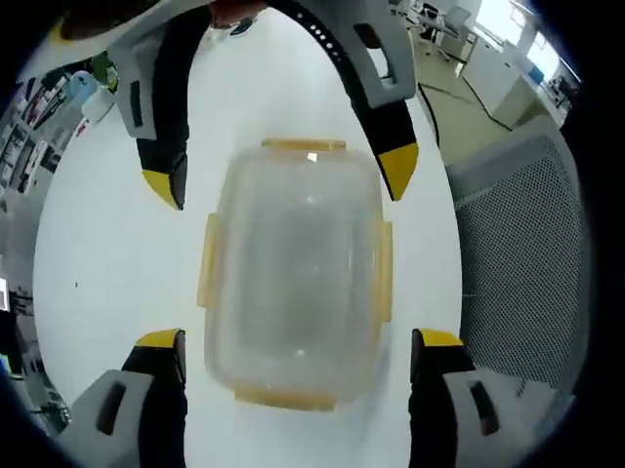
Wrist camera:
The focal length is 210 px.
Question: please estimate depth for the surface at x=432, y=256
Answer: approximately 189mm

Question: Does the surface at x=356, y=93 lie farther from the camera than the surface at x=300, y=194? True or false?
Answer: false

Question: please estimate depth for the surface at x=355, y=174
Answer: approximately 212mm

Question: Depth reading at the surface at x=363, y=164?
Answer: approximately 215mm

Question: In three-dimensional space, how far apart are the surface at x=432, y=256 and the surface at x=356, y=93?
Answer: approximately 184mm

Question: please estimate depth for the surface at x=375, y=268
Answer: approximately 187mm

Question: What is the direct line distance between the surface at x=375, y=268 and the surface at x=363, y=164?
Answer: approximately 114mm

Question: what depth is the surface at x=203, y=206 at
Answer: approximately 208mm

